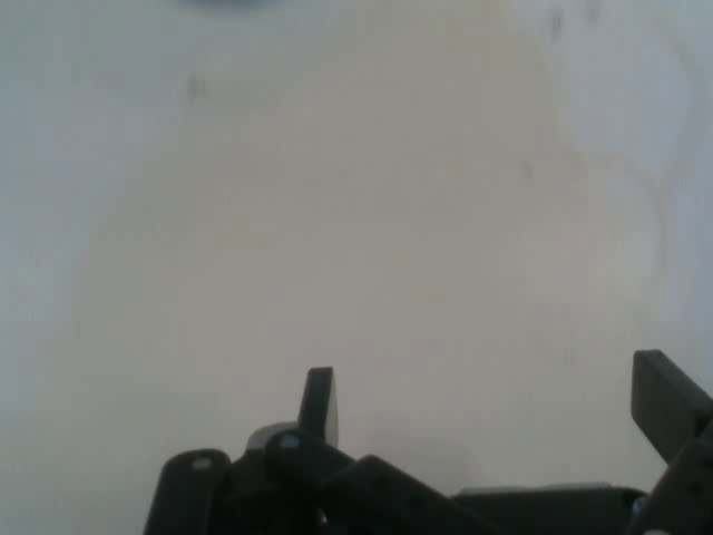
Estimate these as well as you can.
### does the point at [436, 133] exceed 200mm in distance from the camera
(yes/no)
Yes

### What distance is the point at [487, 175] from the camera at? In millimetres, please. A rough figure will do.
355

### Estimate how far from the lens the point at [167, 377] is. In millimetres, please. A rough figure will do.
348

